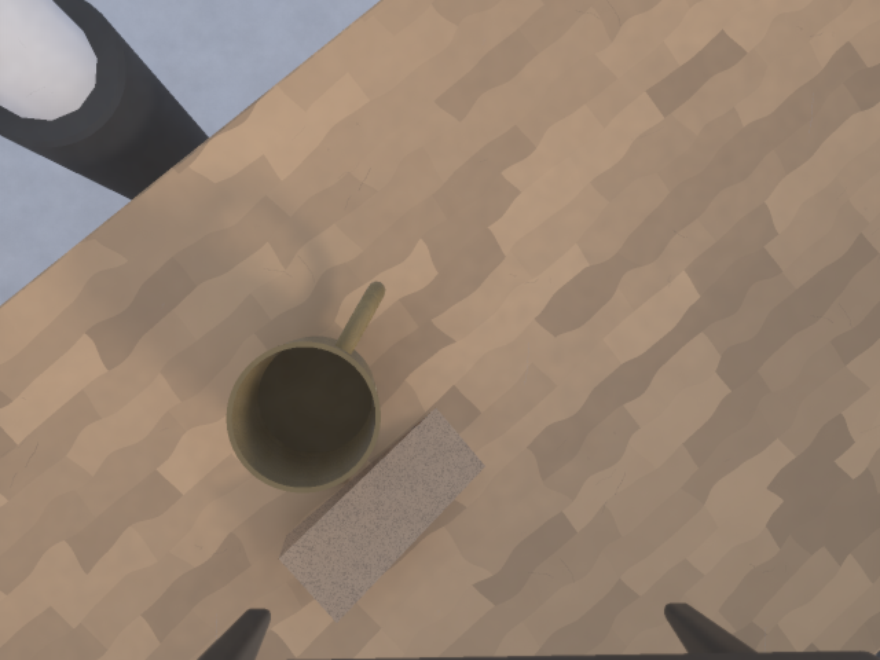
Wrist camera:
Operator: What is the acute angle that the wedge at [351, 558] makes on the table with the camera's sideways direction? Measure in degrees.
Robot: 40 degrees
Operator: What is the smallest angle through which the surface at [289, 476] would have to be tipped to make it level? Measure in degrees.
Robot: 90 degrees
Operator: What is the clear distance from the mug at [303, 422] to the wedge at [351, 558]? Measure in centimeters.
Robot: 1.8 cm
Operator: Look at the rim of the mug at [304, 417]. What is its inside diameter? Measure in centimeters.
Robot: 7.0 cm
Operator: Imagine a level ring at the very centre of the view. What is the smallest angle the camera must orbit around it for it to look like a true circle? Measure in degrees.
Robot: 7 degrees
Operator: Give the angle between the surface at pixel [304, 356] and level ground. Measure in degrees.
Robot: 0 degrees
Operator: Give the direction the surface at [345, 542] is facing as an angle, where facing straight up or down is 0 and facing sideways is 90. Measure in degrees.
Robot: 18 degrees
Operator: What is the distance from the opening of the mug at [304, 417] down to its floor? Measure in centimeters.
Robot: 8.0 cm
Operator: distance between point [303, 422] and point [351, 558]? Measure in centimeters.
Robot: 8.6 cm
